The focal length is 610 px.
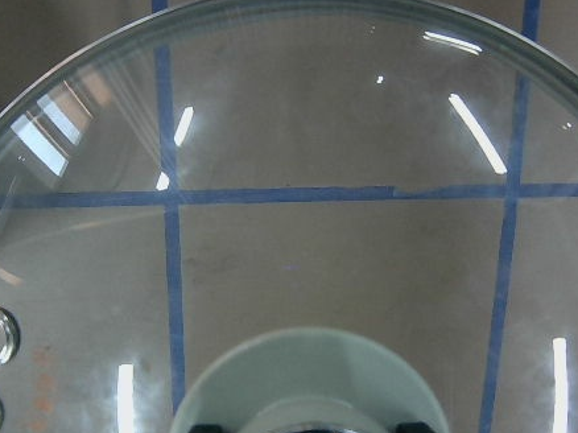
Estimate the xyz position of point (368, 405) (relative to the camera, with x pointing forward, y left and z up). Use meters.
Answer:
(0.149, -0.019, -0.046)

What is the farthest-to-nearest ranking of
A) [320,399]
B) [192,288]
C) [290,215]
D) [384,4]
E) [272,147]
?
[290,215] → [192,288] → [272,147] → [384,4] → [320,399]

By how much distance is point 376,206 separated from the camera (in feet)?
1.431

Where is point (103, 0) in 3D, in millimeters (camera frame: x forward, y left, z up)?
(370, 113, 132)

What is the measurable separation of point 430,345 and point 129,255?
0.231 meters

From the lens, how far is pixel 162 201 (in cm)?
34.6

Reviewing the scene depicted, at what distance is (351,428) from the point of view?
129mm

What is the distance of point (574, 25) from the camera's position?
402 millimetres

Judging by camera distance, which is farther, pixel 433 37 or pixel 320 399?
pixel 433 37

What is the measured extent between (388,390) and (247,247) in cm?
27.1

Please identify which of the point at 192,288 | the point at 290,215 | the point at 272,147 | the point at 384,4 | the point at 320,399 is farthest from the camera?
the point at 290,215

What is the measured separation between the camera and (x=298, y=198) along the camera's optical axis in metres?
0.436

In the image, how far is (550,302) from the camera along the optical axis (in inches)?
15.75

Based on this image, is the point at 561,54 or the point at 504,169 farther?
the point at 561,54

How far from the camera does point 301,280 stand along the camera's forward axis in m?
0.420

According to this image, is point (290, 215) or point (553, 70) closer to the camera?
point (553, 70)

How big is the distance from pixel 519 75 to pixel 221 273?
244mm

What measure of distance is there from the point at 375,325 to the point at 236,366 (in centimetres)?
30.2

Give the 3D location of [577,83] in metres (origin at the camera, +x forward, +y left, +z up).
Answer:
(0.198, -0.092, 0.042)

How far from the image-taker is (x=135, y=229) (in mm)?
337

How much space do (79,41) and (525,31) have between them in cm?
28.4

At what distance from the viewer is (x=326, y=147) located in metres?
0.365

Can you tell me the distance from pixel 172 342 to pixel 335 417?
0.277m
